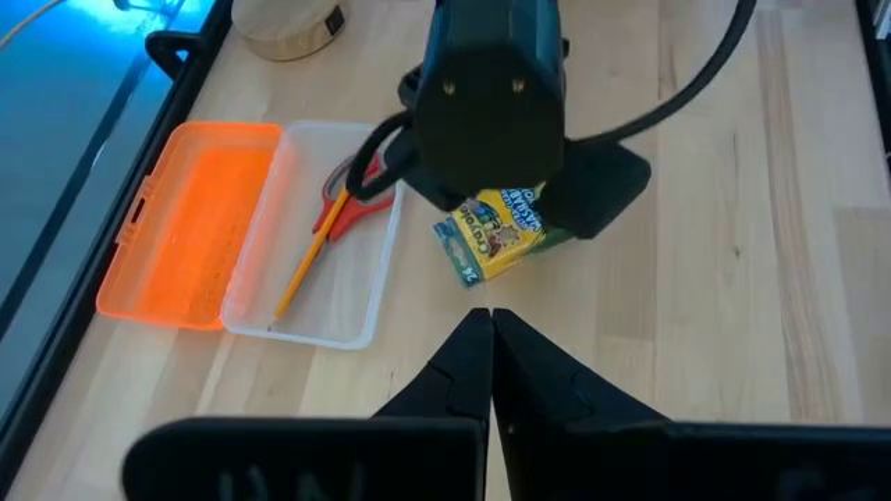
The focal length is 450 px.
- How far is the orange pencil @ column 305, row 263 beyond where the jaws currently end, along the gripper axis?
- 28.9 cm
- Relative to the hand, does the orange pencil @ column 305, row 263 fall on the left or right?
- Left
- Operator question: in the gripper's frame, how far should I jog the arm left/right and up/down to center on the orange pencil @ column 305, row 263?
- Left: 14.3 cm, down: 9.3 cm
